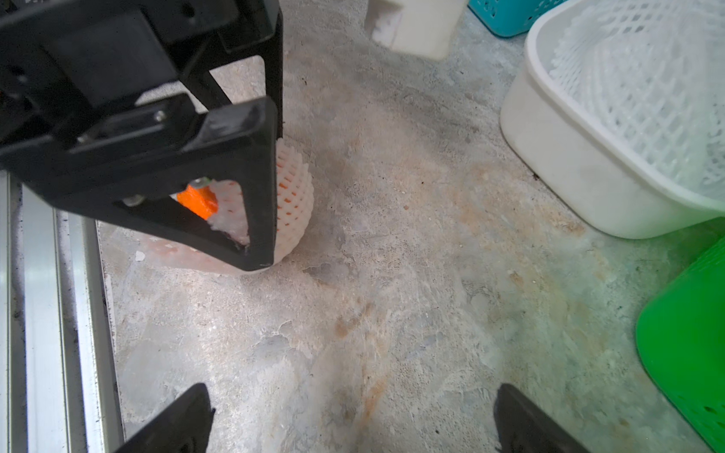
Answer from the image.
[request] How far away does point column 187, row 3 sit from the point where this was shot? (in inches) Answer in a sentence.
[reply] It's about 2.5 inches away.
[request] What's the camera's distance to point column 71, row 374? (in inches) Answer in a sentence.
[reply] I'd say 6.7 inches.
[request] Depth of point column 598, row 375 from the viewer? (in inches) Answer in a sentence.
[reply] I'd estimate 7.4 inches.
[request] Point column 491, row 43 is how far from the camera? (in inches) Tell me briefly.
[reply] Roughly 11.7 inches from the viewpoint.
